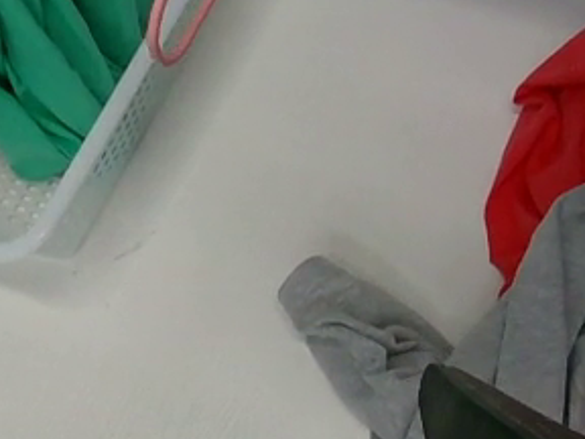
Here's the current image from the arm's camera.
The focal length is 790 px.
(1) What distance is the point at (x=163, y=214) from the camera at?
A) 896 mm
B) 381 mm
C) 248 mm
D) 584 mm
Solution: D)
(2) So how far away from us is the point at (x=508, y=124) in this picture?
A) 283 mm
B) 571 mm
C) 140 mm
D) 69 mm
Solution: B)
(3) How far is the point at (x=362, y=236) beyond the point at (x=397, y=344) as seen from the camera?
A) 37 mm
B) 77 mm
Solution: B)
